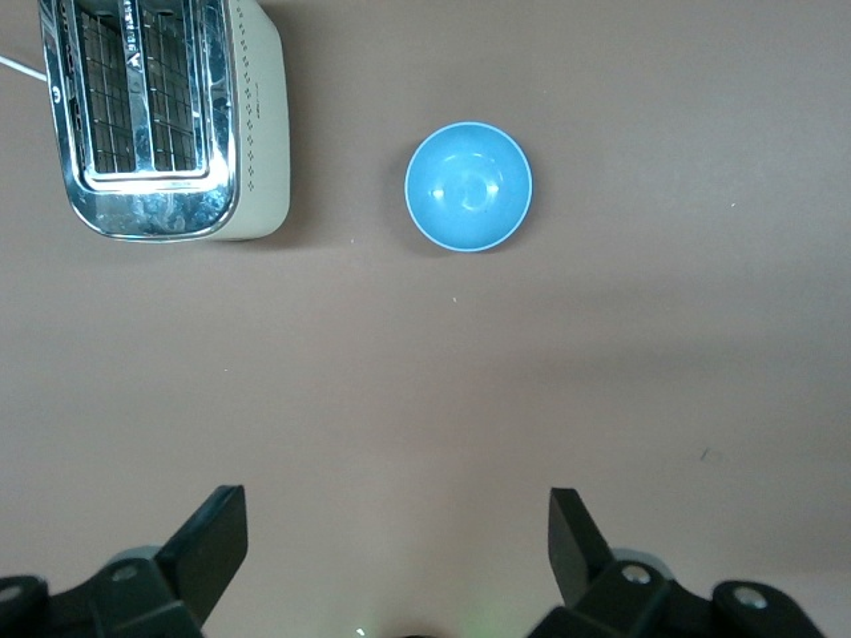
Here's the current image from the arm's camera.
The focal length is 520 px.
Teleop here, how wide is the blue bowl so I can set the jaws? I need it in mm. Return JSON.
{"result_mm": 136}
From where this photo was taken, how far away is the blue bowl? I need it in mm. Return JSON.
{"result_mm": 580}
